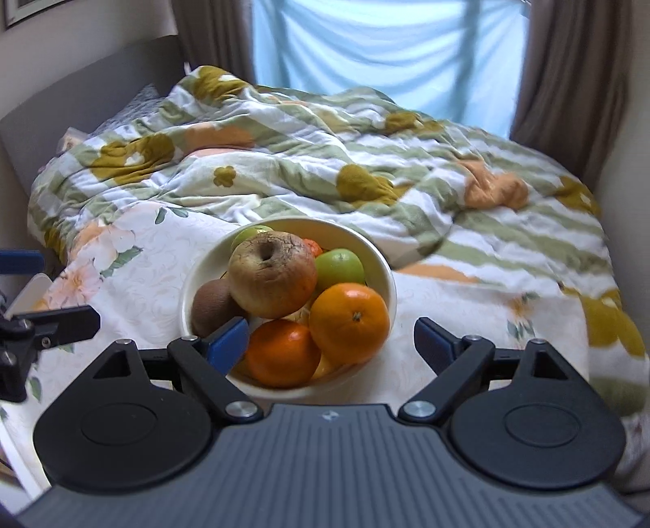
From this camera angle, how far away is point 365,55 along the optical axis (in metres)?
1.18

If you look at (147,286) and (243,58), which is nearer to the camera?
(147,286)

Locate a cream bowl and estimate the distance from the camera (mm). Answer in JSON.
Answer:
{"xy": [382, 264], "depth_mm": 275}

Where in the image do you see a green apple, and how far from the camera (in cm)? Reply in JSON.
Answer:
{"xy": [339, 266], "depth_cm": 25.5}

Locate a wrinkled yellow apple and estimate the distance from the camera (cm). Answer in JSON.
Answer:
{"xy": [272, 278], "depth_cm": 20.6}

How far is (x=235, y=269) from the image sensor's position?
0.22m

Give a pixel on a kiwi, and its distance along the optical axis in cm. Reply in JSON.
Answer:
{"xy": [213, 306], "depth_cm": 23.4}

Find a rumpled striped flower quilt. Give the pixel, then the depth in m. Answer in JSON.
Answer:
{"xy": [325, 162], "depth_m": 0.722}

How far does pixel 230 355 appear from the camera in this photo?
0.361ft

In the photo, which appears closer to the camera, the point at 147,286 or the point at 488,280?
the point at 147,286

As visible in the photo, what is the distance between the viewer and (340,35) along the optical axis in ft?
3.76

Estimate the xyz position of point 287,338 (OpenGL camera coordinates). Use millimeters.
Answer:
(-30, -63, -208)

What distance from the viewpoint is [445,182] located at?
0.65 m

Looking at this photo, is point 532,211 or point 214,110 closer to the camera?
point 532,211

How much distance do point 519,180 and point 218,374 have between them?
845 millimetres

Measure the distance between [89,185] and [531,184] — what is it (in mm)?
1329

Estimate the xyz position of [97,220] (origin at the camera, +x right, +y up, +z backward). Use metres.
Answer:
(-0.659, 0.084, -0.678)

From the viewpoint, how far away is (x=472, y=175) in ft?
2.26

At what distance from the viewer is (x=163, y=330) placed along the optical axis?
0.26m

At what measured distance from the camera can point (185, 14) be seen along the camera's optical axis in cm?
107.0

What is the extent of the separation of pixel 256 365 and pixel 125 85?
4.811 feet

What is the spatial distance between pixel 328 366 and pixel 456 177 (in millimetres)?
599
